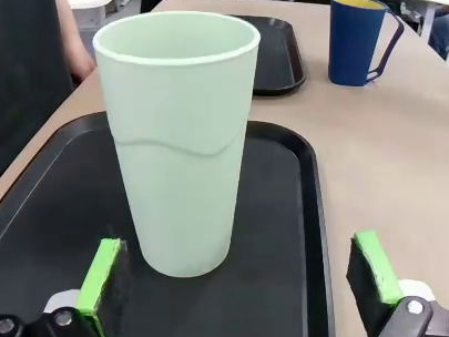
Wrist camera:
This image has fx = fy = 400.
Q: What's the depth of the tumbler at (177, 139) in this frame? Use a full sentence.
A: The tumbler at (177, 139) lies at roughly 19.1 cm from the camera.
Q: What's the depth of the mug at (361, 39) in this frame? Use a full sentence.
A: The mug at (361, 39) lies at roughly 50.7 cm from the camera.
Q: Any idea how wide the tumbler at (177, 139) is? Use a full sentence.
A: The tumbler at (177, 139) measures 7.2 cm across.
